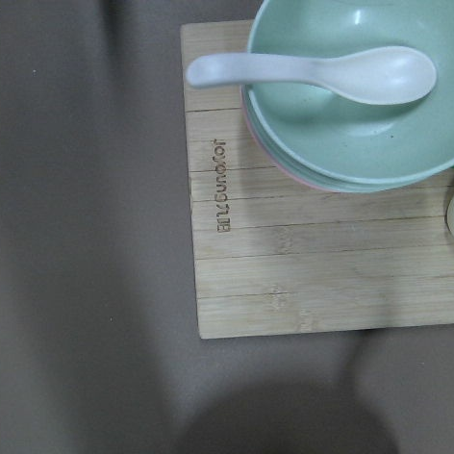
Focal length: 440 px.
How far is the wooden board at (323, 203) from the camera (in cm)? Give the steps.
True span ≈ 19.9 cm
Endpoints: (192, 211), (451, 196)
Span in the image = √((451 - 192)² + (211 - 196)²) = 259 px
Distance = focal length · true span / span in the image = 440 · 19.9 / 259 = 33.8 cm
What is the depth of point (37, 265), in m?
0.360
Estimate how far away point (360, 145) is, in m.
0.275
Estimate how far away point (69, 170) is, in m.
0.352
